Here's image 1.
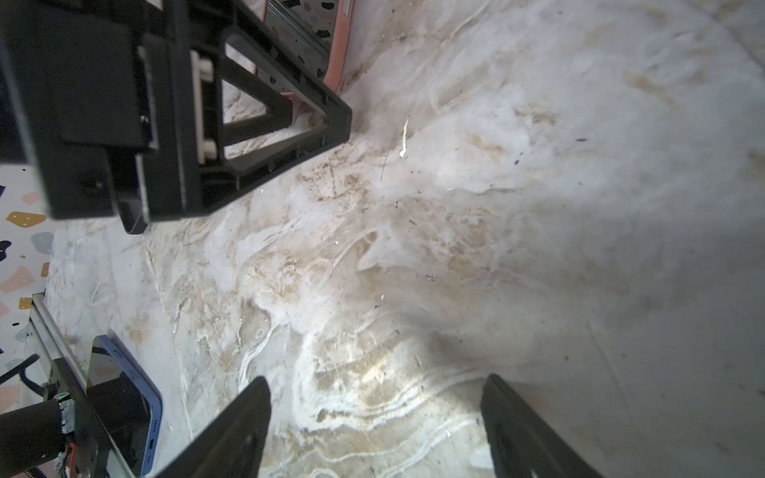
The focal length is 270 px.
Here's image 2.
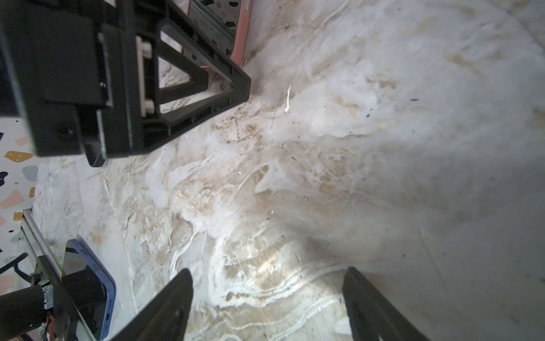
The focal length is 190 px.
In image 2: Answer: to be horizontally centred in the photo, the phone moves right.
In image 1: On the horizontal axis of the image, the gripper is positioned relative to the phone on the right.
